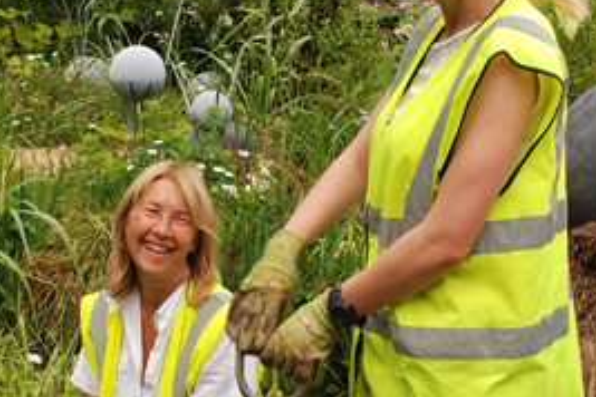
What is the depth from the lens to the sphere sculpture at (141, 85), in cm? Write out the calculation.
Opposite edges: (134, 45), (134, 137)
Physical size across the line of sight ≈ 38.8 cm
Size in pixels = 137 - 45 = 92 px
Focal length ≈ 1310 px
Distance from the camera = focal length × physical size / size in pixels = 1310 × 38.8 / 92 = 552.5 cm
